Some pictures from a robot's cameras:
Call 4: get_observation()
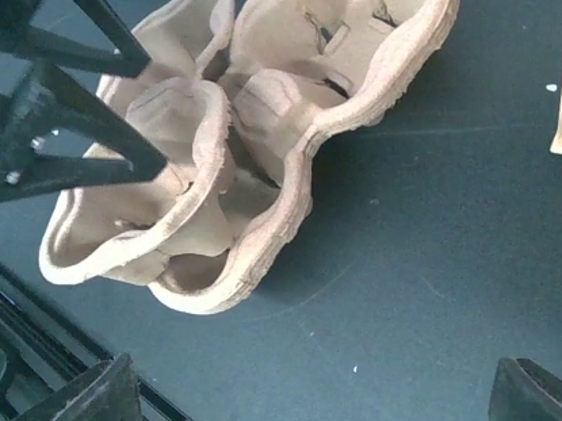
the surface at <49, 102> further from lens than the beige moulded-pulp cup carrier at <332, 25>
no

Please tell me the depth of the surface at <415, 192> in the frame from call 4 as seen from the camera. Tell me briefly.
Looks like 10.4 inches.

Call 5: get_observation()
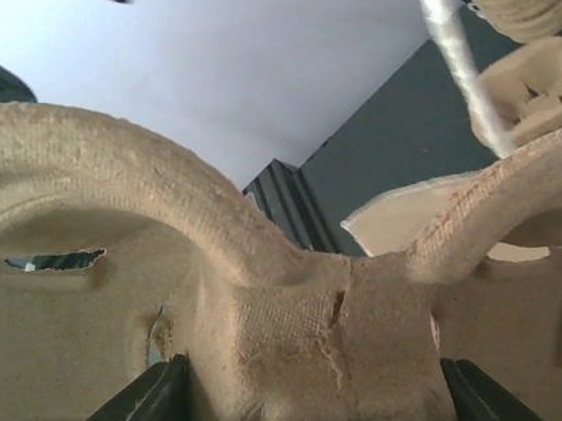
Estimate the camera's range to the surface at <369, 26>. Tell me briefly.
The camera is 29.1 inches from the surface at <369, 26>.

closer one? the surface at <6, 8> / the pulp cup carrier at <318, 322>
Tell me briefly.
The pulp cup carrier at <318, 322> is closest.

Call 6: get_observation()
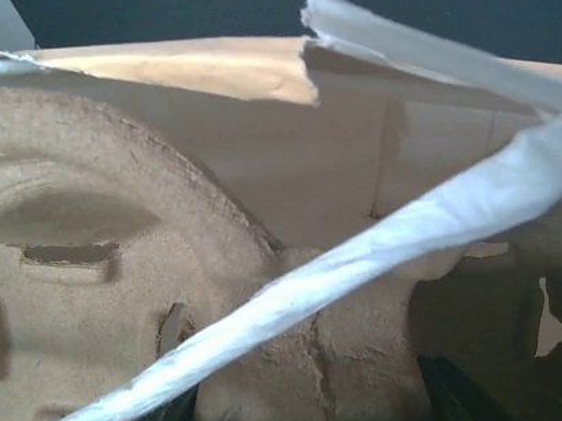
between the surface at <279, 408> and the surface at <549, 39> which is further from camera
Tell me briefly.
the surface at <549, 39>

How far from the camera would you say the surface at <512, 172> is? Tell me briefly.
I'd estimate 2.8 inches.

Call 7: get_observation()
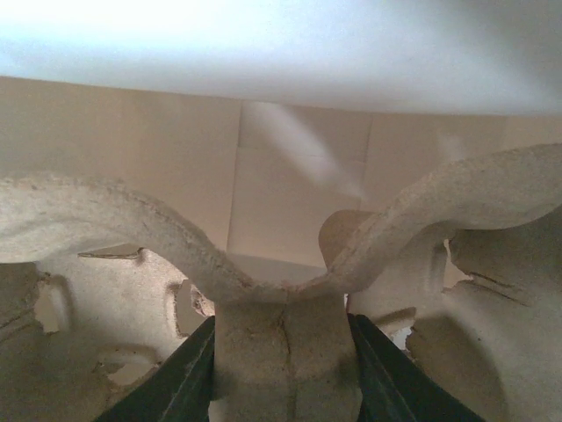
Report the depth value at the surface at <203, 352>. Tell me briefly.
Close to 2.8 inches.

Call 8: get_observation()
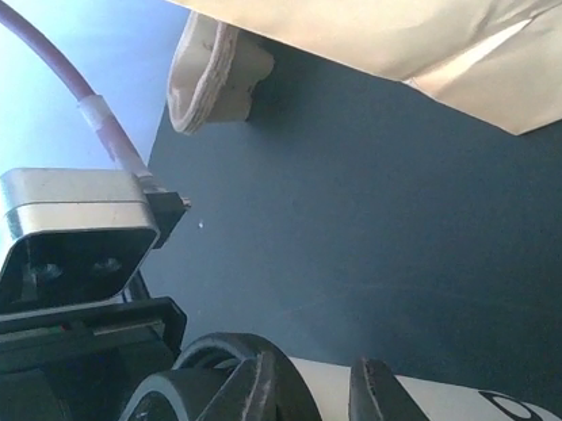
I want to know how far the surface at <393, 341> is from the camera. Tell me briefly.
Approximately 9.2 inches.

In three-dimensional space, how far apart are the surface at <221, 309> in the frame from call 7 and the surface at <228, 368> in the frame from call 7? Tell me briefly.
Looks like 0.5 inches.

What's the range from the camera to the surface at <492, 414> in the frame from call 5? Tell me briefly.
Roughly 2.9 inches from the viewpoint.

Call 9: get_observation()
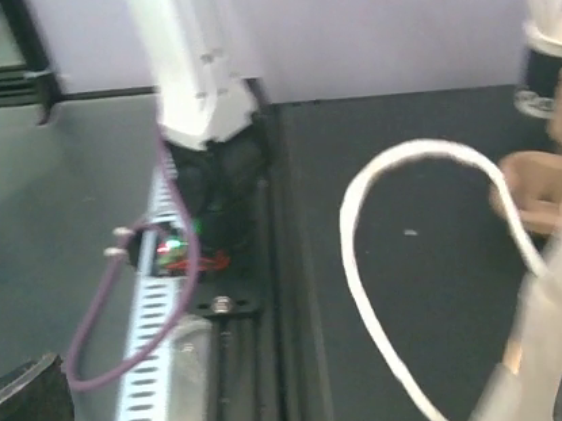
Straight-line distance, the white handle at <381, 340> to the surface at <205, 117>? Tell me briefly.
Approximately 9.4 inches.

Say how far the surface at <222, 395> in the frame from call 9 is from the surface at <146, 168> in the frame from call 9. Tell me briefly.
I get 12.6 inches.

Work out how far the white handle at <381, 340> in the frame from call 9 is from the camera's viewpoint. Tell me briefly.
18.0 inches, roughly.

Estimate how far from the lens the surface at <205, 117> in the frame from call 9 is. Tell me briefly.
Looks like 16.1 inches.

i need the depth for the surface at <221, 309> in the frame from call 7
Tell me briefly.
About 3.2 inches from the camera.

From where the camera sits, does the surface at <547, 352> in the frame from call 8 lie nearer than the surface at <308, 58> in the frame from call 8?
yes

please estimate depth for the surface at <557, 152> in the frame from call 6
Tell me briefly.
The depth is 2.8 inches.

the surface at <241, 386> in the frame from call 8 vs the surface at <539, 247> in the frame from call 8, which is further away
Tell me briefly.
The surface at <539, 247> in the frame from call 8.

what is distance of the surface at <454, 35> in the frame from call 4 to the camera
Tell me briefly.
Roughly 10.7 inches from the viewpoint.

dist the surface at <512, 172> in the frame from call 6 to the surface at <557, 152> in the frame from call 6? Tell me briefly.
It comes to 0.3 inches.

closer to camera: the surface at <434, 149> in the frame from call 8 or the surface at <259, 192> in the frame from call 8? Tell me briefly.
That would be the surface at <434, 149> in the frame from call 8.

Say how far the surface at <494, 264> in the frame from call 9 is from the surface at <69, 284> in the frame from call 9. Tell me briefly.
Roughly 16.4 inches.

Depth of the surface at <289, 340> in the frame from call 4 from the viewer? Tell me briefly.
Estimated at 11.0 inches.

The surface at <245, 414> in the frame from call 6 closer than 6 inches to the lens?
yes

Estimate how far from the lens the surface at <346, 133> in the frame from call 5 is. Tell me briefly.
About 29.4 inches.

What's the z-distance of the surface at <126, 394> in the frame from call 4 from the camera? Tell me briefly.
3.6 inches, roughly.

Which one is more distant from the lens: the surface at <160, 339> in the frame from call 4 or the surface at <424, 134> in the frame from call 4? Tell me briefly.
My answer is the surface at <160, 339> in the frame from call 4.

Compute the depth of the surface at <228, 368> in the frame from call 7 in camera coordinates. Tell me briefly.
I'd estimate 2.9 inches.

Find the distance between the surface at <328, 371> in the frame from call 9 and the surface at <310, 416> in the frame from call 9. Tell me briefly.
Best guess: 1.6 inches.

